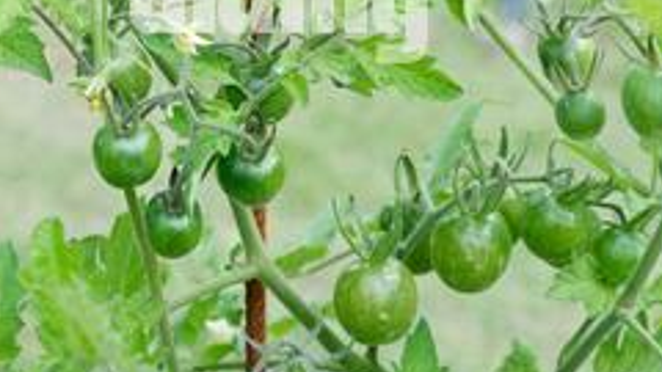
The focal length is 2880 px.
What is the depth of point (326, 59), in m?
0.887
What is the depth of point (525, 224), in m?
0.931
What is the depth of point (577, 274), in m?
0.945
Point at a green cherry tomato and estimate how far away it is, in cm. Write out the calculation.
Position in the image: (376, 301)
Endpoints: (343, 326), (412, 274)
Size in pixels = √((412 - 343)² + (326 - 274)²) = 86 px
True size ≈ 2.7 cm
Depth = focal length × true size / size in pixels = 2880 × 2.7 / 86 = 90.4 cm
